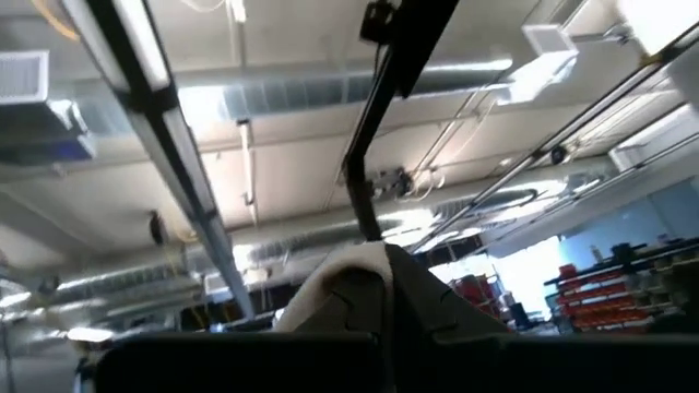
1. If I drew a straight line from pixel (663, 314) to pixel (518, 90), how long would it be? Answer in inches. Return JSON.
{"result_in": 97.6}
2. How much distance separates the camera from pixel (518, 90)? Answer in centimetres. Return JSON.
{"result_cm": 282.1}
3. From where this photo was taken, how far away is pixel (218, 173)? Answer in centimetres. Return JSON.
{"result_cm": 300.3}
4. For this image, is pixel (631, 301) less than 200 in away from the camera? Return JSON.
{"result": true}
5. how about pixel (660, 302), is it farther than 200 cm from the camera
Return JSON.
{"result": true}
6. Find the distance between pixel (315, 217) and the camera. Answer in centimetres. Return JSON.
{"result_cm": 422.0}
